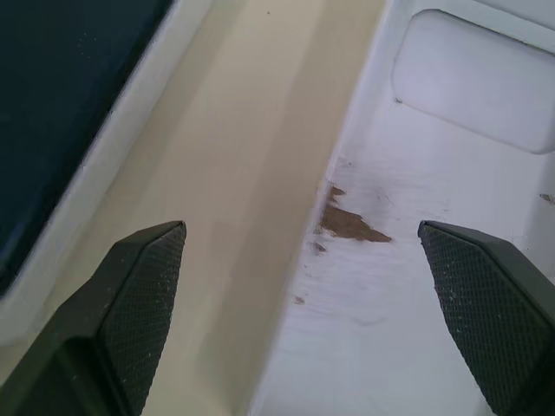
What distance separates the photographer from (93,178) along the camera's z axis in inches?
4.56

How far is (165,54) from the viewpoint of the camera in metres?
0.129

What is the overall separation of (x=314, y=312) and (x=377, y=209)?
0.150ft

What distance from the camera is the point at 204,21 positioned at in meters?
0.139

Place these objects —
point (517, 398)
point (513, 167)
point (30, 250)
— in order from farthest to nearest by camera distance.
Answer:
point (513, 167), point (30, 250), point (517, 398)

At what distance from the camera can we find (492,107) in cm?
14.4

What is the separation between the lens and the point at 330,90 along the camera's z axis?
14.0 centimetres

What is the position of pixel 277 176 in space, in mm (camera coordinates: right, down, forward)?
(2, -12, 132)

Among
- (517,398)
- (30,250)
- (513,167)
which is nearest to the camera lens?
(517,398)

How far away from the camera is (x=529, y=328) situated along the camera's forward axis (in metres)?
0.060

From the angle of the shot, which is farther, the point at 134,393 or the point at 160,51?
the point at 160,51

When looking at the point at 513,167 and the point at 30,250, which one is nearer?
the point at 30,250

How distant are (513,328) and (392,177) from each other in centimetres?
7.9

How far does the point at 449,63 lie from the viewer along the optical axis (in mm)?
145

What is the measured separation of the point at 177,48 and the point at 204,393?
0.127m

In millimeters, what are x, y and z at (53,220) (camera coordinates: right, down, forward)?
(-68, 4, 106)

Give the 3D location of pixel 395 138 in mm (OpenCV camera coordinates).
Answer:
(49, -28, 137)

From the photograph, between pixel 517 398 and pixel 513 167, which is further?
pixel 513 167

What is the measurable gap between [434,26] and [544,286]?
0.409ft

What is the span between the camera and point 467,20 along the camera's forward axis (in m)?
0.145

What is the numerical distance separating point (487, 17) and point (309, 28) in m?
0.076

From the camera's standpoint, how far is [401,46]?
0.144m

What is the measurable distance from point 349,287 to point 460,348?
0.155ft
